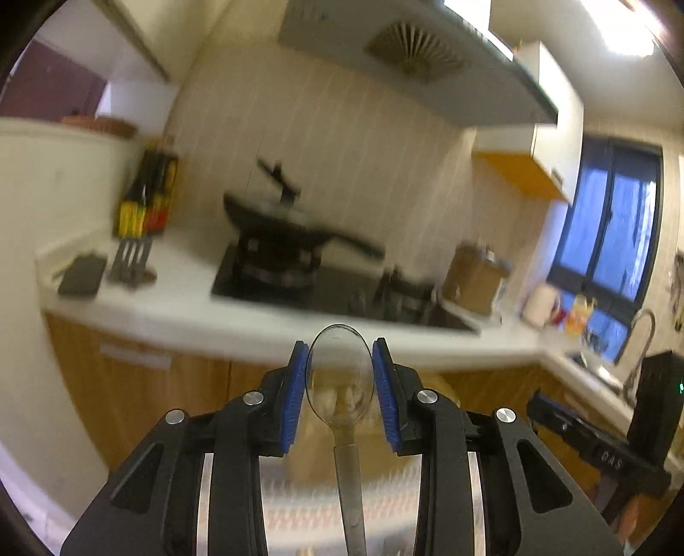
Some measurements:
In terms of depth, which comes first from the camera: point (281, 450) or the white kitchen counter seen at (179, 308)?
Point (281, 450).
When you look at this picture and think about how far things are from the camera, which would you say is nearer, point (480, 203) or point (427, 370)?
Point (427, 370).
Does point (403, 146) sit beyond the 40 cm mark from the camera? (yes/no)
Yes.
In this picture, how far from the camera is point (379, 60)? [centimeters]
About 67.4 cm.
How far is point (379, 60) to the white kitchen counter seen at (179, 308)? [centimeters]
About 96.8 cm.
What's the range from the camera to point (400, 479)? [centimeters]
About 30.0 cm.
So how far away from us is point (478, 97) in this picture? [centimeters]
About 66.4 cm.
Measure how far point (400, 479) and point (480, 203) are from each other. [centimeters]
About 124.8 cm.
